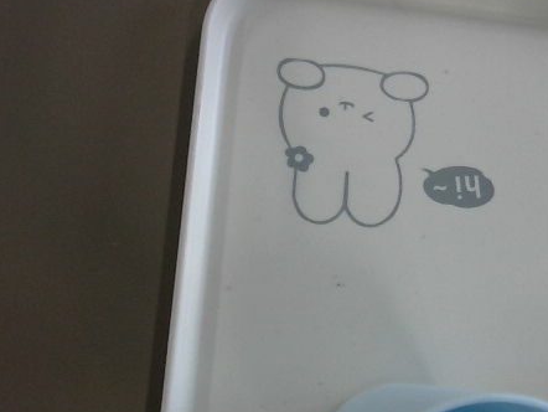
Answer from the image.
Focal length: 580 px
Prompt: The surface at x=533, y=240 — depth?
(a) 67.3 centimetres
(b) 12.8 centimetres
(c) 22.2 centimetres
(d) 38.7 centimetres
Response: (c) 22.2 centimetres

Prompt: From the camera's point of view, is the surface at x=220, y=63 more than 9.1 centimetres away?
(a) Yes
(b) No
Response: (a) Yes

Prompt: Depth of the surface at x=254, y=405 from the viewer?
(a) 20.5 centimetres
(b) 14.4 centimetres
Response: (a) 20.5 centimetres

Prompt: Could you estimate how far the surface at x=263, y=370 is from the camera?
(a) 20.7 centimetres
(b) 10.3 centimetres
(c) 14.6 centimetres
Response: (a) 20.7 centimetres

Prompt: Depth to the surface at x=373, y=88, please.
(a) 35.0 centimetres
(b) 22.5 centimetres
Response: (b) 22.5 centimetres

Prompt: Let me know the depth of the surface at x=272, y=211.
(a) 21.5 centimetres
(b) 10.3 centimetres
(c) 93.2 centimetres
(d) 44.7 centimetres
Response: (a) 21.5 centimetres

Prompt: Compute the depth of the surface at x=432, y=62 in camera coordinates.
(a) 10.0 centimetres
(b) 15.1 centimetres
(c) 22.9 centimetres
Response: (c) 22.9 centimetres

